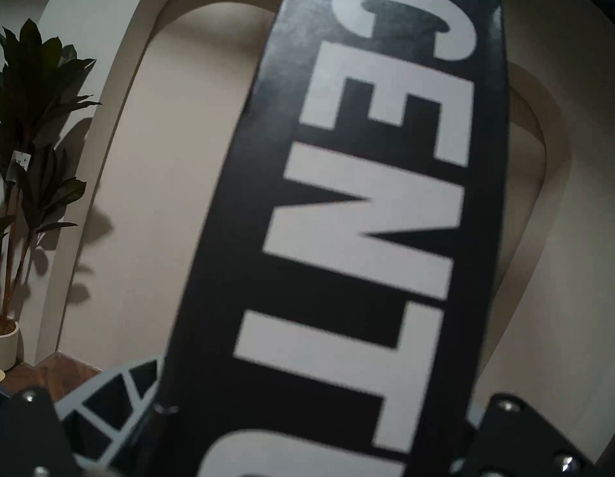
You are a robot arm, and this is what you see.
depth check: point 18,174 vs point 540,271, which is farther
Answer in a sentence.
Of the pair point 18,174 and point 540,271, the one farther out is point 540,271.
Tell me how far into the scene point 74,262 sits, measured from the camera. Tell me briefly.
The camera depth at point 74,262 is 56.0 inches.
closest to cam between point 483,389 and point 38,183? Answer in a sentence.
Weighing point 483,389 against point 38,183 for camera distance, the nearer is point 38,183.
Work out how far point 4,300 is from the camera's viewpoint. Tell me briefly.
The camera depth at point 4,300 is 44.1 inches.
